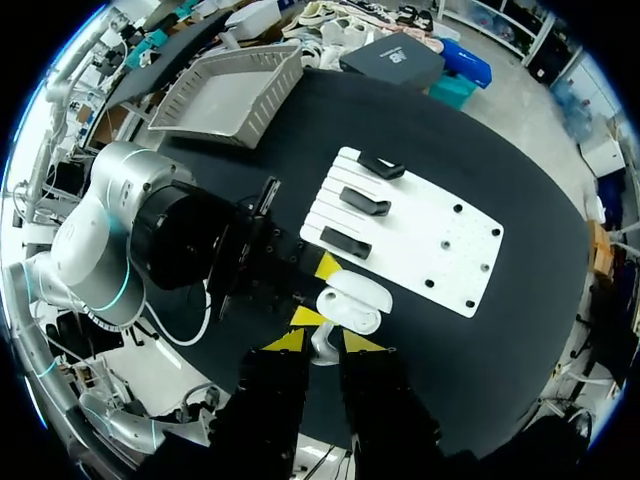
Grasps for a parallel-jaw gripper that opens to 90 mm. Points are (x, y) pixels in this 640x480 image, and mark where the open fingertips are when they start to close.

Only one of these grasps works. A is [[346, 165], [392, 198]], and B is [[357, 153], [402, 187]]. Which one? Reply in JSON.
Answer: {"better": "B", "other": "slips"}

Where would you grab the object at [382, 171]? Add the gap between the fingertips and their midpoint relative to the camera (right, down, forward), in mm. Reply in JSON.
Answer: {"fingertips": [[374, 182], [384, 159]], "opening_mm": 42, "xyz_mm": [80, -117, 283]}

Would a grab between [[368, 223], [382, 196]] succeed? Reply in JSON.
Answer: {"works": true}

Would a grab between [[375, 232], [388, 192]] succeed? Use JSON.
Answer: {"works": true}

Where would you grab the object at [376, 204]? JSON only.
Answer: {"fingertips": [[358, 219], [369, 192]]}

